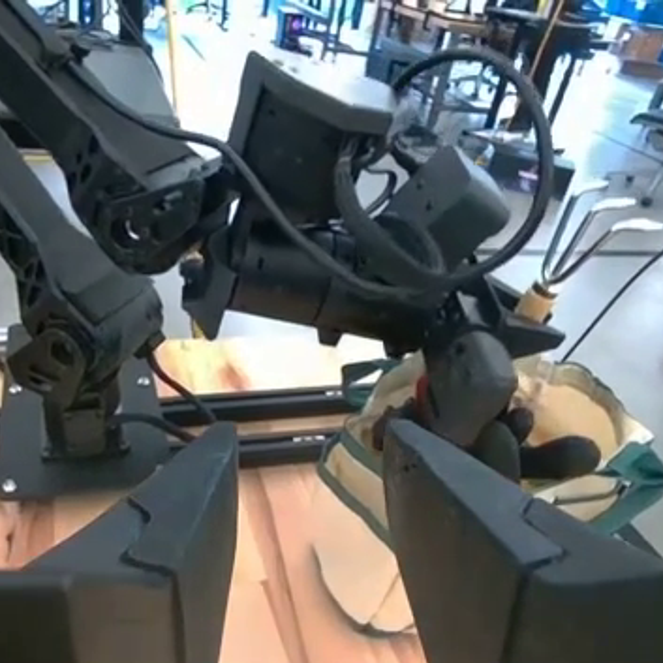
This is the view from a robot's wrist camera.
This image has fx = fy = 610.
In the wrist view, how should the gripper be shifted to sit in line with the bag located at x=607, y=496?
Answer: 18.8 cm to the right and 14.9 cm down, then it's aligned.
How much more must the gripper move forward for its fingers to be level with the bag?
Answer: Something like 19.6 cm.
